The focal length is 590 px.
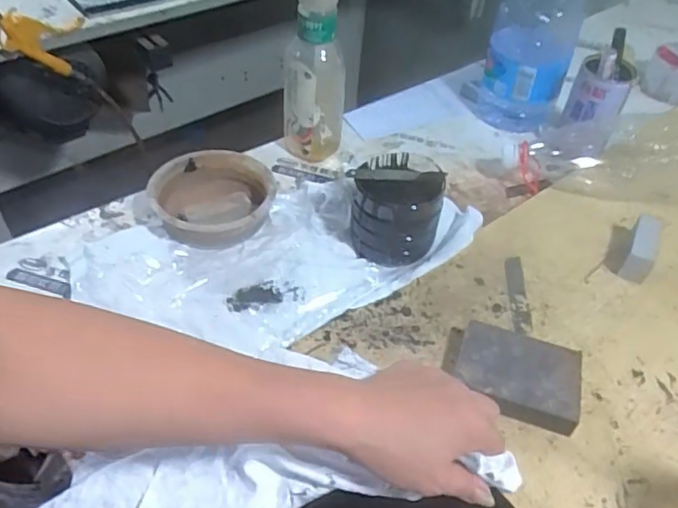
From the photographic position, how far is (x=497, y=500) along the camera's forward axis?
0.410 metres

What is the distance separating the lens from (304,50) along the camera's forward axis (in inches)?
26.32

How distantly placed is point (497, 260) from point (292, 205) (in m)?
0.234

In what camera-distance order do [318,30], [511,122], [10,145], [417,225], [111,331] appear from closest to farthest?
[111,331]
[417,225]
[318,30]
[511,122]
[10,145]

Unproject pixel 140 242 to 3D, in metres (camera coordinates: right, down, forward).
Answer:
(-0.208, -0.012, 0.625)

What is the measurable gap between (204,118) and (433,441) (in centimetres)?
154.4

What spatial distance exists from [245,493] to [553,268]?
381 millimetres

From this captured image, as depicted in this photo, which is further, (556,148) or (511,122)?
(511,122)

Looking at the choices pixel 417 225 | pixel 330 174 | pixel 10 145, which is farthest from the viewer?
pixel 10 145

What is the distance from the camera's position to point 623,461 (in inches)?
18.35

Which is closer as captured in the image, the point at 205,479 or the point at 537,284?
the point at 205,479

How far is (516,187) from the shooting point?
0.725 m

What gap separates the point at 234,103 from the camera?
5.854 ft

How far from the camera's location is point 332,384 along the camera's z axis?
14.61 inches

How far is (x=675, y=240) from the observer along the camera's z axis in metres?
0.655

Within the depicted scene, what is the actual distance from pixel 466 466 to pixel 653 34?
37.63 inches

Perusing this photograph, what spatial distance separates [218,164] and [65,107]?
1.715 ft

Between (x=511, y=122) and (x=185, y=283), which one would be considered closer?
(x=185, y=283)

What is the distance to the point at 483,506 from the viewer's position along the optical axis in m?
0.405

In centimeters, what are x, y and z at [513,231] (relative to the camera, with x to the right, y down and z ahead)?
(19.0, -2.4, 64.3)

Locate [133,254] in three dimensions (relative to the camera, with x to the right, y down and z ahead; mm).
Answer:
(-206, 0, 600)

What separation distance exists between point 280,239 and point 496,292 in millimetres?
229

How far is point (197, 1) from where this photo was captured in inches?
40.28
